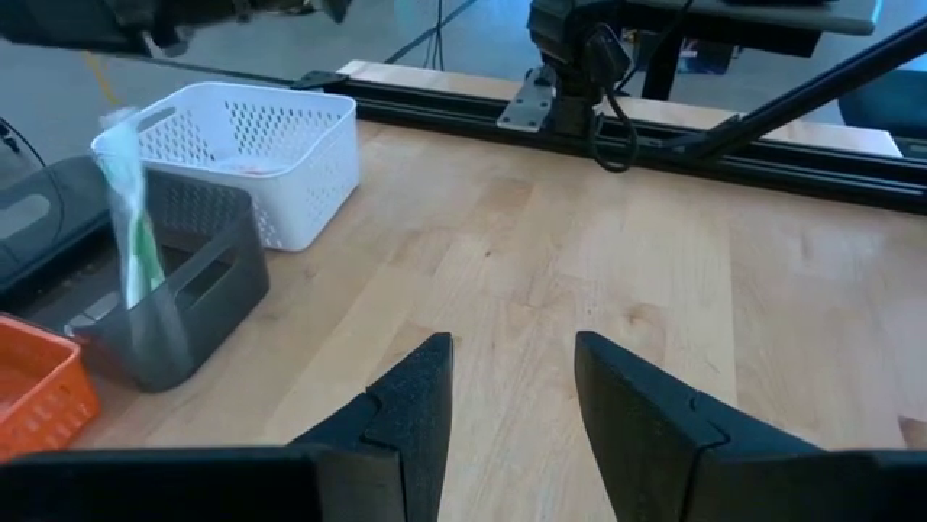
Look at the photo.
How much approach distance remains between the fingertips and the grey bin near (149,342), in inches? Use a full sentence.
The forward offset of the grey bin near (149,342) from the gripper's fingertips along the approach axis is 6.1 inches.

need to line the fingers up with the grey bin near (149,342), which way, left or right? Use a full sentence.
Relative to my fingers, the grey bin near (149,342) is on my left.

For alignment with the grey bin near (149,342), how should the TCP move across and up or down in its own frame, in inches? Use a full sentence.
To center the grey bin near (149,342) on the tool axis, the gripper moves 8.1 inches left and 3.4 inches down.

